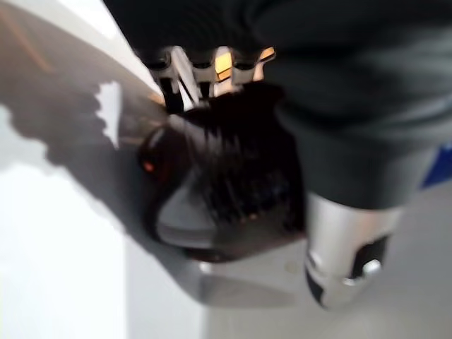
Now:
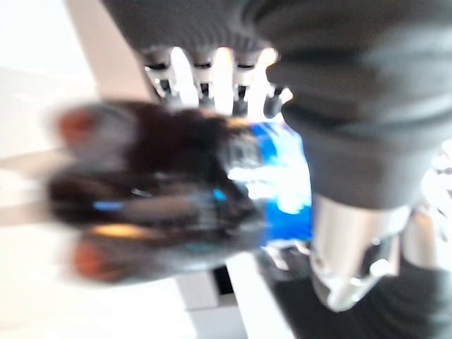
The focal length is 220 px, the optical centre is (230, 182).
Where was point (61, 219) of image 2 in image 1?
moved
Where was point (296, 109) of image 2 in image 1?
on the gripper
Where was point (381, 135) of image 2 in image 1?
on the gripper
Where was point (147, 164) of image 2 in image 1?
moved
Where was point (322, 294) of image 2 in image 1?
on the gripper
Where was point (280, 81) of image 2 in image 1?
on the gripper
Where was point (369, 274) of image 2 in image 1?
on the gripper
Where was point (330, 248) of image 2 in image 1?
on the gripper
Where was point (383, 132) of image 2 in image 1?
on the gripper
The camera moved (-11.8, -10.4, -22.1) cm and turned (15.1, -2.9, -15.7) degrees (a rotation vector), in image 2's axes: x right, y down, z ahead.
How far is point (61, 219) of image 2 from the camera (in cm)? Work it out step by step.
Same point in image 1: it moved, so can't triangulate
Depth by eye ≈ 8.3 cm
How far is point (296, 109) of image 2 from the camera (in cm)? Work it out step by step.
Same point in image 1: it moves with the camera, so can't triangulate
Depth by eye ≈ 6.7 cm
